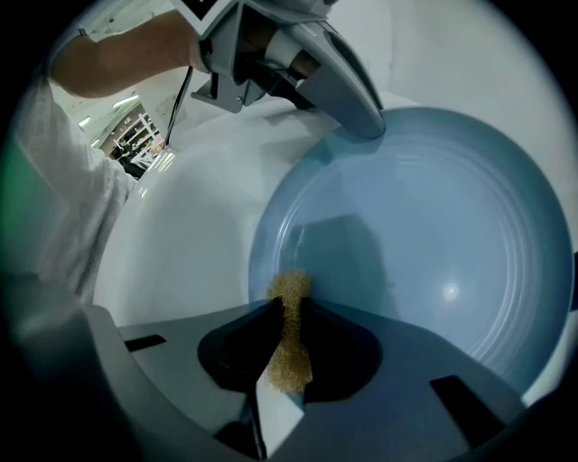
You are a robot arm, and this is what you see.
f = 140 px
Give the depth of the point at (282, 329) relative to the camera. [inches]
About 3.9 in.
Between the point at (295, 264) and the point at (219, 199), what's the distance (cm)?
About 9.9 cm.
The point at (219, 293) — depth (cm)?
About 11.9 cm.
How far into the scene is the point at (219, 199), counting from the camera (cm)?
About 12.8 cm.
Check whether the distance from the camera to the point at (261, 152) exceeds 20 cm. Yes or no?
No.
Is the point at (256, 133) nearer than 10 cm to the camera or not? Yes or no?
No.
